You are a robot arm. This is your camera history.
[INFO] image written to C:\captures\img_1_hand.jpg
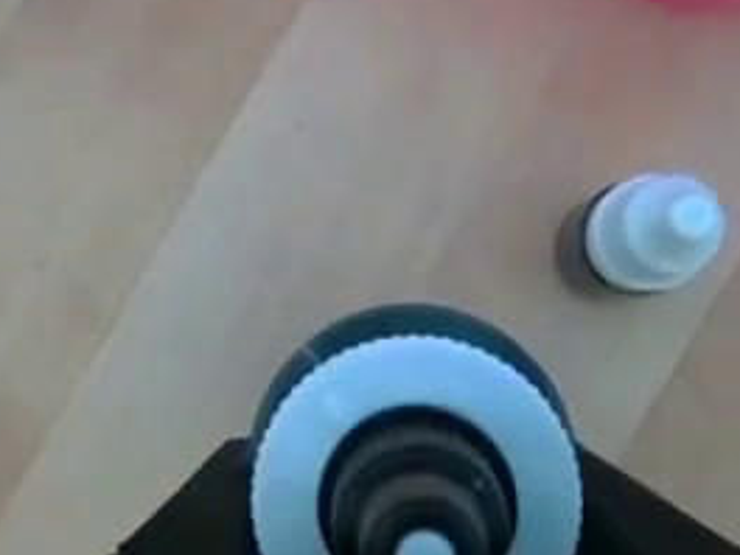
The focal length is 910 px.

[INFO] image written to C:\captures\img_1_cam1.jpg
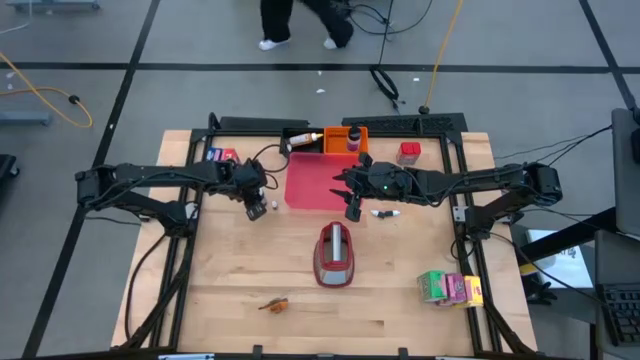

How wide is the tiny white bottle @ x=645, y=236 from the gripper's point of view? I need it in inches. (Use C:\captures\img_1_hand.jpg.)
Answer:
approximately 0.8 inches
